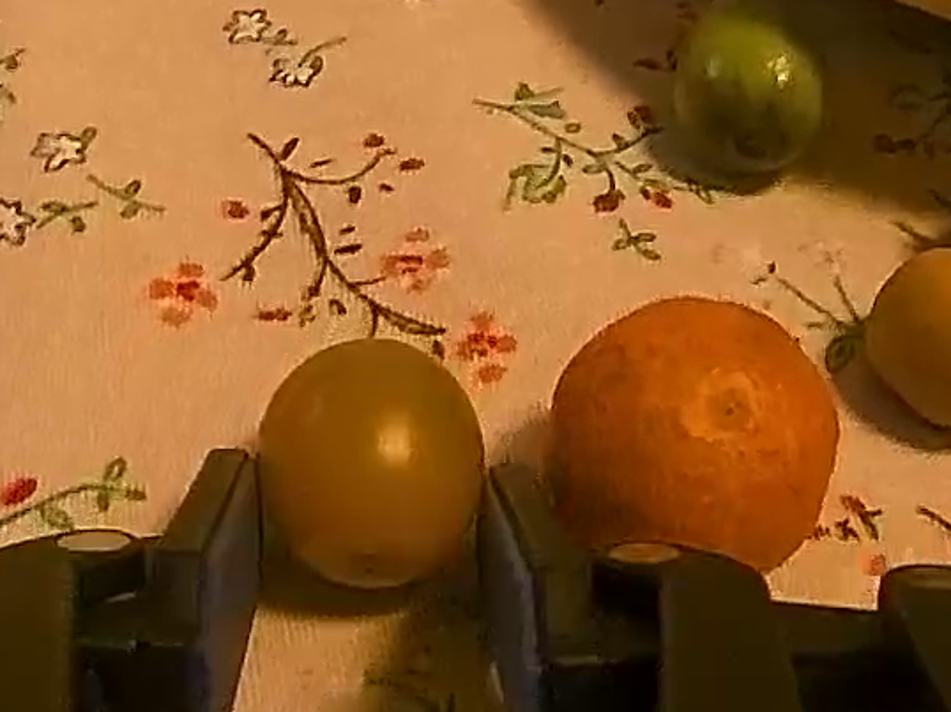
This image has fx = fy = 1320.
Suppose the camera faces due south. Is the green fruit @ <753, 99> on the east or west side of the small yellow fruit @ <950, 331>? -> east
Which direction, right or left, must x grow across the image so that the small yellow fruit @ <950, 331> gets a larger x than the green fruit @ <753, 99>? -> right
